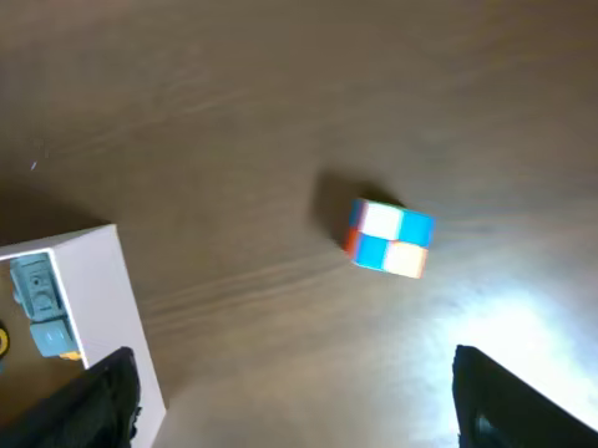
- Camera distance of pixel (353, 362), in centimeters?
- about 37.9 centimeters
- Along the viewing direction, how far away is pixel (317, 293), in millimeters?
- about 368 millimeters
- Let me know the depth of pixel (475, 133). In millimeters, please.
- about 356 millimeters
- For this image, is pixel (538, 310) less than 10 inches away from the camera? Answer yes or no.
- no
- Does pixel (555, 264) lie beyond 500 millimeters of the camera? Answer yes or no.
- no
